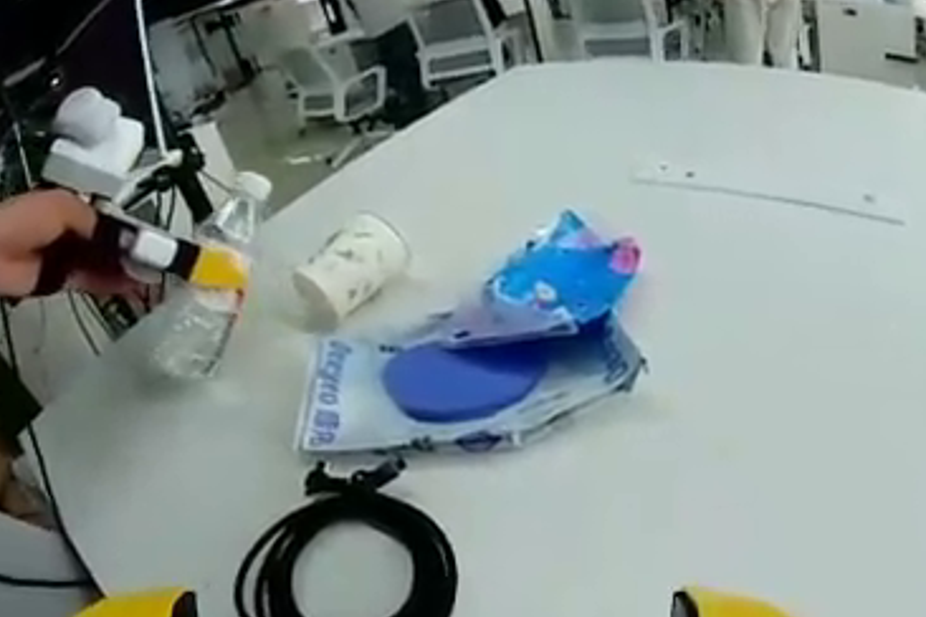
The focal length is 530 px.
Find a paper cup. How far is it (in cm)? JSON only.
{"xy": [363, 259], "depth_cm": 40.8}
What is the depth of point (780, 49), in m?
1.863
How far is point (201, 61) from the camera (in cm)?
441.8
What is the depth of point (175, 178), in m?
0.558
